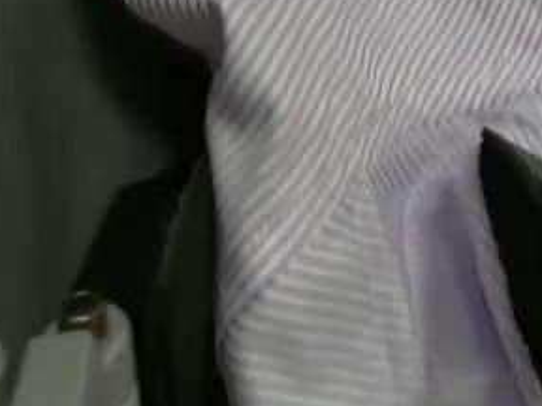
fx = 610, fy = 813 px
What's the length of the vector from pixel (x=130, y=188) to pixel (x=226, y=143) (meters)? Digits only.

0.022

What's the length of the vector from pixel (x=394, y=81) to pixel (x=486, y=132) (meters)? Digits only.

0.024

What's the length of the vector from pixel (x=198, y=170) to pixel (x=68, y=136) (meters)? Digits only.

0.043

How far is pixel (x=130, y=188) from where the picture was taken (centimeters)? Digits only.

11.8

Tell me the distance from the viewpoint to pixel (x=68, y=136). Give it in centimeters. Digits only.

14.8

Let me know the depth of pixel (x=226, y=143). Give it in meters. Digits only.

0.130

